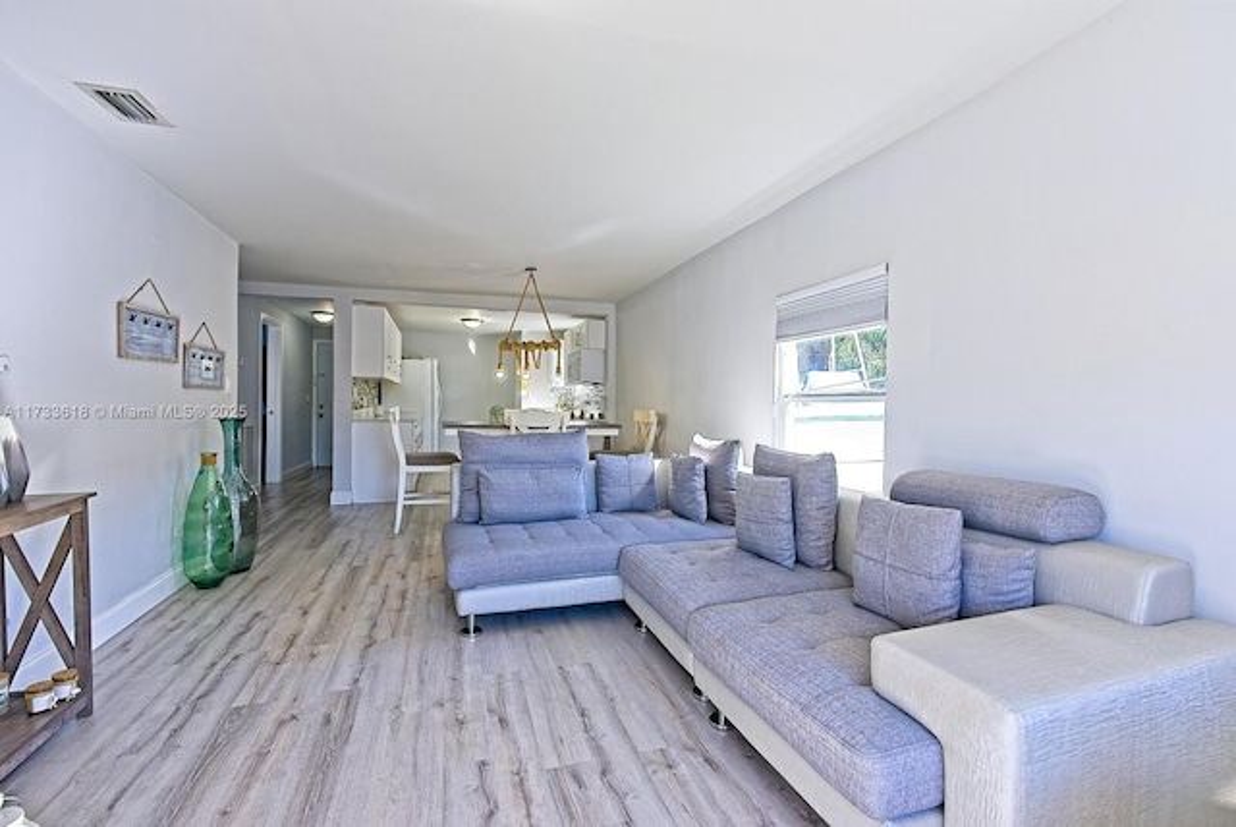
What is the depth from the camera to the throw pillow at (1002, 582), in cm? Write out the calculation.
Edges: (973, 537), (973, 617)
True span across the line of sight: about 24.3 cm
Span in the image = 617 - 537 = 80 px
Focal length: about 560 px
Distance = focal length * true span / span in the image = 560 * 24.3 / 80 = 170.1 cm
